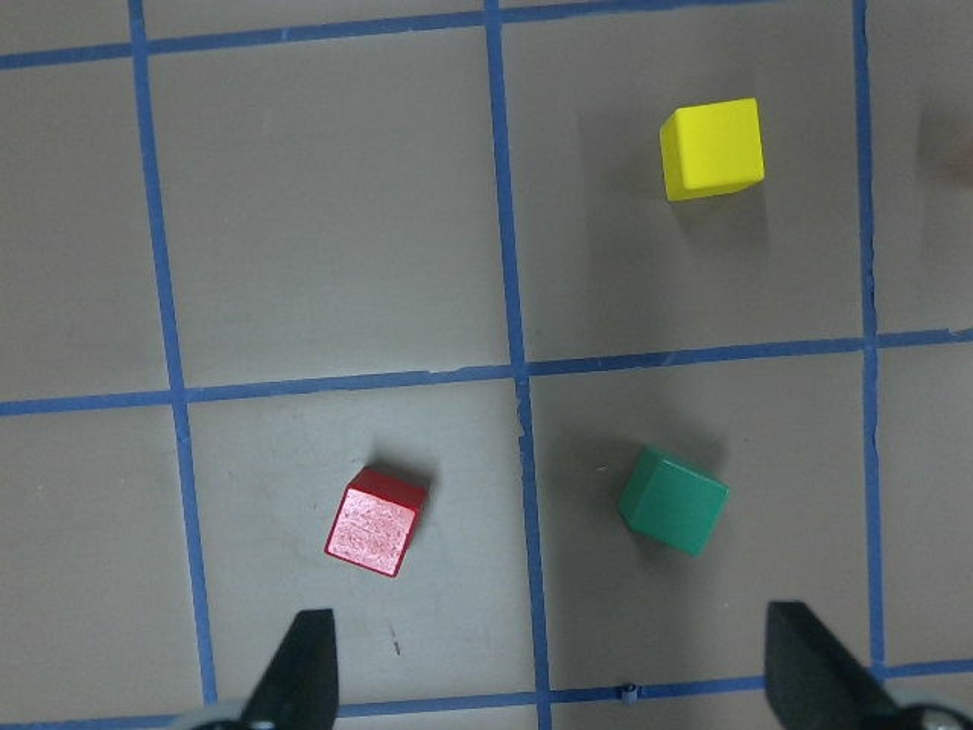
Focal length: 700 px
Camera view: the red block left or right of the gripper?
left

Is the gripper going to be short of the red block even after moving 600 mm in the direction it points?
No

